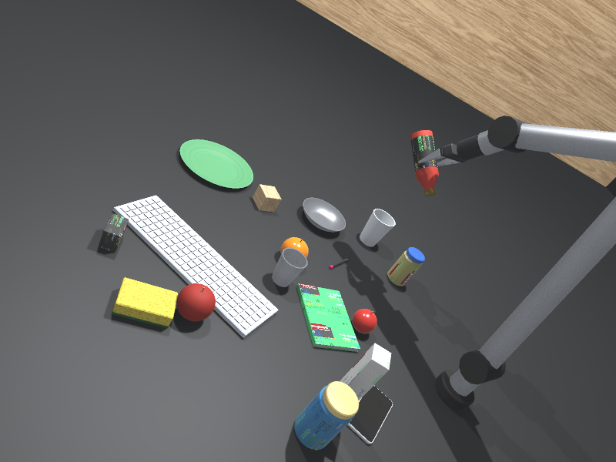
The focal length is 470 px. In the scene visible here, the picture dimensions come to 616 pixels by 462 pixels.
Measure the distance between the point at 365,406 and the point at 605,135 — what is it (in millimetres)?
747

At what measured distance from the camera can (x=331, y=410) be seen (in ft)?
2.732

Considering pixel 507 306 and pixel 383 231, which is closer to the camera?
pixel 383 231

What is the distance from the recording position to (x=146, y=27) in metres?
2.037

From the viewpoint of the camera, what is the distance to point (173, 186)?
1293mm

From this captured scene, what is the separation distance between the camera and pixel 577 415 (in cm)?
142.2

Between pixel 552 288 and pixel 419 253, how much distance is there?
473 mm

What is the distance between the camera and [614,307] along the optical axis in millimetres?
2269

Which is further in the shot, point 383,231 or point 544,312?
point 383,231

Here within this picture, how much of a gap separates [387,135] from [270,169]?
1.106 meters

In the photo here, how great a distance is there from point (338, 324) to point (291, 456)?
37.7cm

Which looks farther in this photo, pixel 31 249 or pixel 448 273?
pixel 448 273

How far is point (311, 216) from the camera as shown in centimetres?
152.1

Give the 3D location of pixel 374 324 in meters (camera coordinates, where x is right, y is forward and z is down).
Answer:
(0.168, 1.192, 0.236)

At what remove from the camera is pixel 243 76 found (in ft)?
7.086

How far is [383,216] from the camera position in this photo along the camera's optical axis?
61.93 inches

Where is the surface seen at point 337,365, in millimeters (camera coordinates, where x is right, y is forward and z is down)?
(68, 1092, 310)
